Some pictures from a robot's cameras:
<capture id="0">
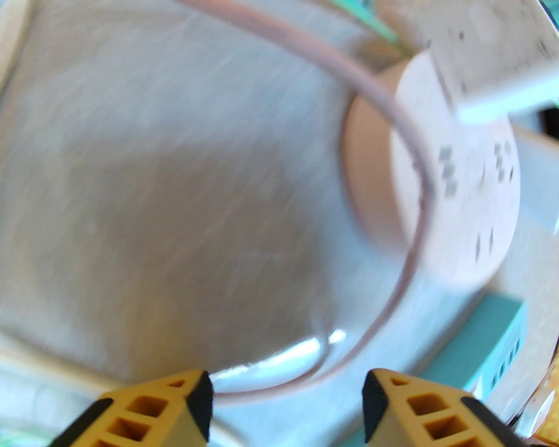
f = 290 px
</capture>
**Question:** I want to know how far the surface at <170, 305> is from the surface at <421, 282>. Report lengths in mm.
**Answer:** 111

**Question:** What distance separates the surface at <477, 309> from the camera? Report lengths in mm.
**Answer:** 152

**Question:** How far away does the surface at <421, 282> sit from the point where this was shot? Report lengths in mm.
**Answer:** 129

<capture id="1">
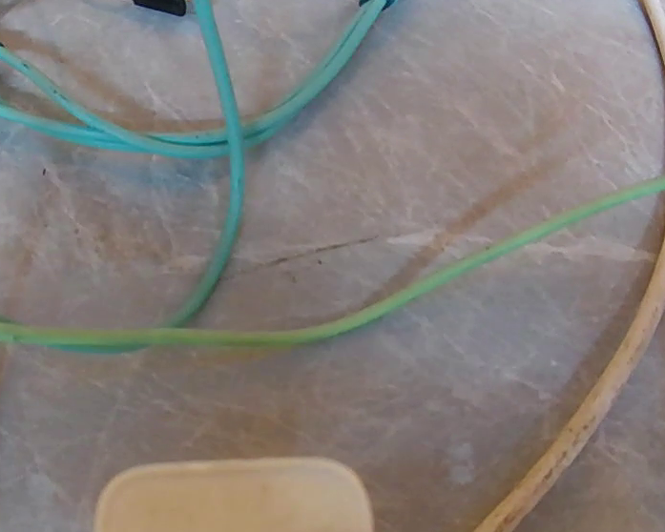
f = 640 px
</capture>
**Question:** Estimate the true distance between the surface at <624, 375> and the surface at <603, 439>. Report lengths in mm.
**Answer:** 19

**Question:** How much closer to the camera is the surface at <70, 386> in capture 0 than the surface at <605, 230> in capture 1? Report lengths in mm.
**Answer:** 98

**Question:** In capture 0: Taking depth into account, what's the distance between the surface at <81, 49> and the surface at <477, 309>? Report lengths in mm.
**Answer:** 247

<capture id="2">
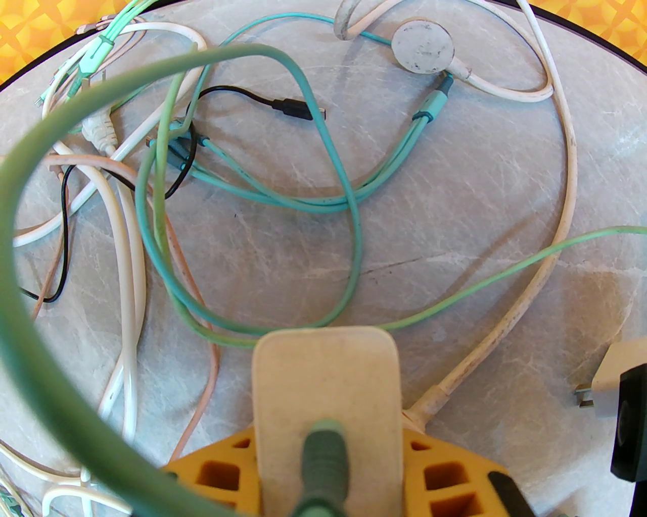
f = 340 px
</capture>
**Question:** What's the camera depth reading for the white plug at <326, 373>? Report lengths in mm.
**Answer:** 67

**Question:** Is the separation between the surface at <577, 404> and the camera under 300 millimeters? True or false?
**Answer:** true

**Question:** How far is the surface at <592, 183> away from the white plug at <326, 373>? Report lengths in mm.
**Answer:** 217

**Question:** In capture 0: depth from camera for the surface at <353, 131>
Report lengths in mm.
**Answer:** 102

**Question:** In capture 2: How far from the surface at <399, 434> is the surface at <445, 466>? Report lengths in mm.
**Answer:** 16

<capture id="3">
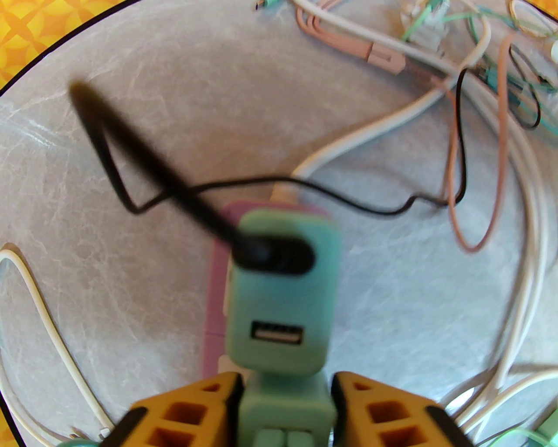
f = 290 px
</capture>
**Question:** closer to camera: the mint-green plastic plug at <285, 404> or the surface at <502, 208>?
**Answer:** mint-green plastic plug at <285, 404>

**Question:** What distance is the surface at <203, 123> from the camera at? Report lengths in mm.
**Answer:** 155

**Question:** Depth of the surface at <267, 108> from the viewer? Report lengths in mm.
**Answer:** 153

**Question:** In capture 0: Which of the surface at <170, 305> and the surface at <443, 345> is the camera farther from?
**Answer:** surface at <443, 345>

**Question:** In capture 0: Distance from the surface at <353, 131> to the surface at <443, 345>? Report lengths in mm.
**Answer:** 132

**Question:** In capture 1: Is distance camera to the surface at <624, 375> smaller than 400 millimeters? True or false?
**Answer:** true

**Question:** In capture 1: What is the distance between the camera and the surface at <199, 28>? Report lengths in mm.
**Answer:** 180

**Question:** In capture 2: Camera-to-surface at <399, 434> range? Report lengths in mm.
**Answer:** 65

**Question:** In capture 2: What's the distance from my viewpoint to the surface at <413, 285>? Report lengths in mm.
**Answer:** 155

